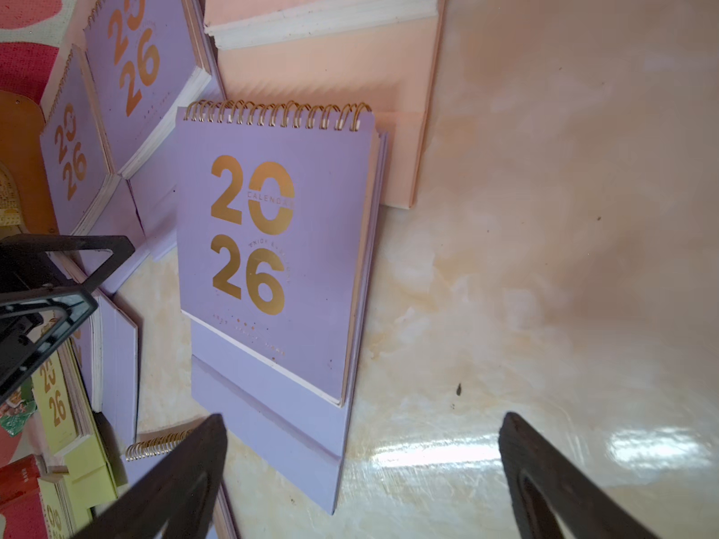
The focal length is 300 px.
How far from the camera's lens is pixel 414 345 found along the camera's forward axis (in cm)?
15.3

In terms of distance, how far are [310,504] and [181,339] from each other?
0.536 feet

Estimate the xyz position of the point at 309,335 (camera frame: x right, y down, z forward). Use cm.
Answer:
(-2.8, 3.4, 17.0)

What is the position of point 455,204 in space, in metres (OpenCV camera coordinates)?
(0.044, -0.027, 0.135)

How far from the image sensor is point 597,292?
0.112 metres

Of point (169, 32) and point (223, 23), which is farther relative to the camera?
point (169, 32)

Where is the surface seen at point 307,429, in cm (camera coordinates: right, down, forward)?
(-3.3, 9.6, 19.7)

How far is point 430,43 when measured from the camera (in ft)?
0.430

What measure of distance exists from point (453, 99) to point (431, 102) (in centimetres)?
1.0

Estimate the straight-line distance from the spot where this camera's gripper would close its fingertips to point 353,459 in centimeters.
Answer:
10.2

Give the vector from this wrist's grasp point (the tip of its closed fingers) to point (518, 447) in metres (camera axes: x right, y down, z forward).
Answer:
(0.042, -0.003, -0.013)

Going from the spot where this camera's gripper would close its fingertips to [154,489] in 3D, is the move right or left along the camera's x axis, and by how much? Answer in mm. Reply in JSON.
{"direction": "left", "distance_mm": 47}

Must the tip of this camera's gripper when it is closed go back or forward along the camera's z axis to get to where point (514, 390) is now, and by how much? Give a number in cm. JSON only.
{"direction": "forward", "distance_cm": 3.4}

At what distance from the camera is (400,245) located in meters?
0.152

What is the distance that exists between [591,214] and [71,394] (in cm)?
51.9

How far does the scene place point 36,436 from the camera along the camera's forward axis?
571 mm

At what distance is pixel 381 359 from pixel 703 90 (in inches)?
6.07

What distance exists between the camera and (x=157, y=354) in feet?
0.960

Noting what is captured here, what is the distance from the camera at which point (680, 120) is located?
0.096m

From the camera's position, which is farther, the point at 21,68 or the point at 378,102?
the point at 21,68

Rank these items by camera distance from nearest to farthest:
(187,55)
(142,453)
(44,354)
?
(44,354)
(187,55)
(142,453)

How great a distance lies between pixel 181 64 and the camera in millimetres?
205

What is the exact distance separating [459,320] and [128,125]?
11.81 inches

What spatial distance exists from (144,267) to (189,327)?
0.082 metres

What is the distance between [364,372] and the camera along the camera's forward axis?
17.1 centimetres

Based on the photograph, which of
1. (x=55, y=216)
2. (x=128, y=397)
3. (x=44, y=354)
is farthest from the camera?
(x=55, y=216)
